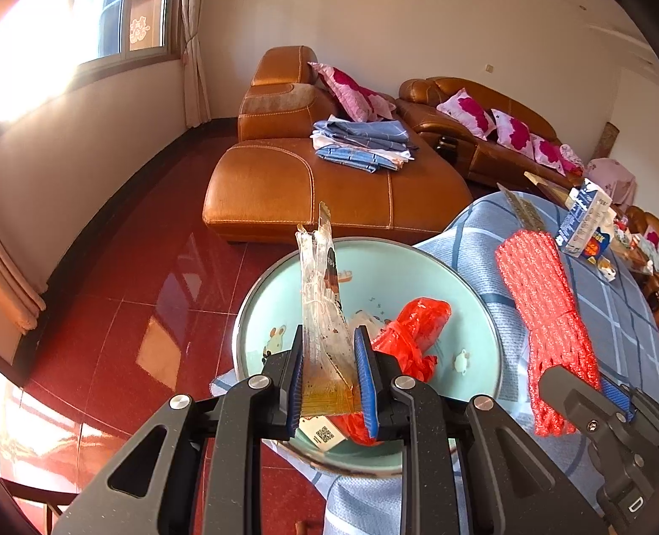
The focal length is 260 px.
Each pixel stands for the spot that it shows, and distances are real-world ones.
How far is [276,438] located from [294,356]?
3.3 centimetres

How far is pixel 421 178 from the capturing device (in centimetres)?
86.6

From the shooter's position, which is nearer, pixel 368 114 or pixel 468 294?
pixel 468 294

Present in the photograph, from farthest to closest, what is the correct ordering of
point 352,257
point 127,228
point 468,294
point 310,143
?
point 127,228
point 310,143
point 352,257
point 468,294

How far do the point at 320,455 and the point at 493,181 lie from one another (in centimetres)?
216.6

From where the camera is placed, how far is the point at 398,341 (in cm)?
21.7

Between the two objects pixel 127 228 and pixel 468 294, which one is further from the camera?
pixel 127 228

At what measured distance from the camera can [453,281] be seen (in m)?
0.24

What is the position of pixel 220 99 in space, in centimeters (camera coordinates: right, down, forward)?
(-107.1, -164.6, 200.5)

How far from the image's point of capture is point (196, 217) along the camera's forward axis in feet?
3.99

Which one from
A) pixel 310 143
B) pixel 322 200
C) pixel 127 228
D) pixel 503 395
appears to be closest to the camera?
pixel 503 395

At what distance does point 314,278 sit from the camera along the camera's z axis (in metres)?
0.12

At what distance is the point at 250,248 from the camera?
42.32 inches

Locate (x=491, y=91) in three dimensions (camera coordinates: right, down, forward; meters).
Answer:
(1.608, -1.757, 1.771)

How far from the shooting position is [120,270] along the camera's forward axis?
3.011 ft

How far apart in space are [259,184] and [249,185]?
36 millimetres

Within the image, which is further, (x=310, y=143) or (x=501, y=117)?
(x=501, y=117)

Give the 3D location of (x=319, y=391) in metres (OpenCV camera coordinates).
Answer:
(-0.004, 0.056, 0.107)

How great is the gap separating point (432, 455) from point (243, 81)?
8.943ft

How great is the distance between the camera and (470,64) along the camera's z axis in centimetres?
174.4

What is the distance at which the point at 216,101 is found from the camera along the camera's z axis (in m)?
2.02

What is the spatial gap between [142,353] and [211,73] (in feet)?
8.09

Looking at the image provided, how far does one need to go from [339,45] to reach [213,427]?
2.70 metres
